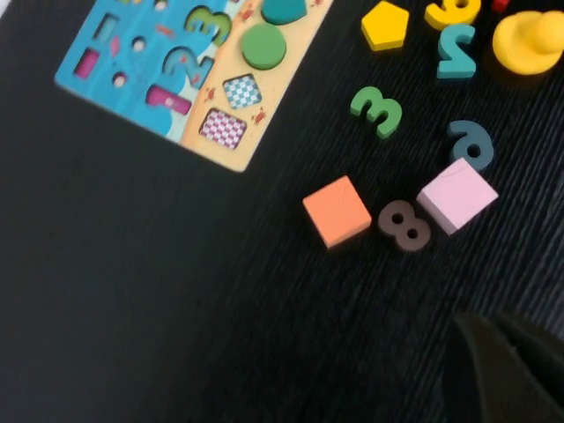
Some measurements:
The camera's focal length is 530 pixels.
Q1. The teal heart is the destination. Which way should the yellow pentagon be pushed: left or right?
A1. Left

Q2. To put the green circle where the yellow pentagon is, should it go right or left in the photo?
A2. Right

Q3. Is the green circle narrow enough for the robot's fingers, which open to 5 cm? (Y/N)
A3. Y

